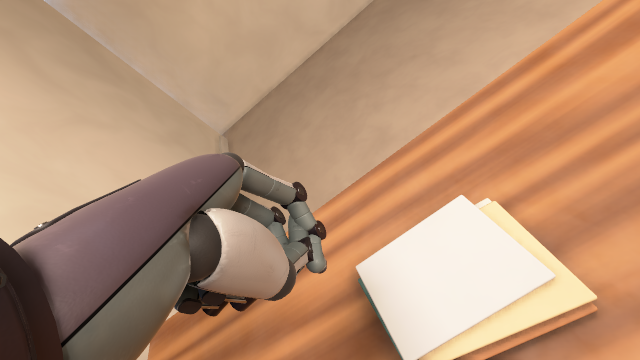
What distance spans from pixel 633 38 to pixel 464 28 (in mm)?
1590

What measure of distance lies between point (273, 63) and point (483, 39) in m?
1.80

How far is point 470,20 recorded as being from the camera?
1.50 m

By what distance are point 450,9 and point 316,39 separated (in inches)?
48.46

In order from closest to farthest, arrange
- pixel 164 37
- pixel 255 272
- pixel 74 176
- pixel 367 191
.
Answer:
pixel 255 272
pixel 367 191
pixel 74 176
pixel 164 37

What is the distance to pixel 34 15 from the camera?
144.8 centimetres

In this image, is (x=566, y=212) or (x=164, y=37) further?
(x=164, y=37)

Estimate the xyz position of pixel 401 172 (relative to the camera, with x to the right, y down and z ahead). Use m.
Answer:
(0.106, -0.010, 0.311)

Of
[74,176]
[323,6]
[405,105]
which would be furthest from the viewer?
[323,6]

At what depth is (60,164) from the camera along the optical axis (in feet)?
3.38

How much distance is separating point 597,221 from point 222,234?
27.8 cm

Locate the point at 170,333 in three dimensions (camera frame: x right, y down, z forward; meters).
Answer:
(-0.246, 0.253, 0.395)

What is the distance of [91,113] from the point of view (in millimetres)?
1339

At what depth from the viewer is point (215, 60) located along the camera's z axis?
7.375 feet

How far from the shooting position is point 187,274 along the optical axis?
0.224 feet

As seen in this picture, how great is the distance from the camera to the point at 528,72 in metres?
0.28

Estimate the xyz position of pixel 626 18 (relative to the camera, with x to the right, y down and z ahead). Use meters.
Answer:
(0.328, -0.173, 0.256)

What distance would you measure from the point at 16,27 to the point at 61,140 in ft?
2.61

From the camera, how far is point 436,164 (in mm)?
290

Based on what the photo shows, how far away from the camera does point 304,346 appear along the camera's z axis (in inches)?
10.51

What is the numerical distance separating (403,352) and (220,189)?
0.20m

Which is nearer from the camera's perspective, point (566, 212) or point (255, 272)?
point (255, 272)

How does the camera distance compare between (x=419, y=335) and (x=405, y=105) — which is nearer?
(x=419, y=335)
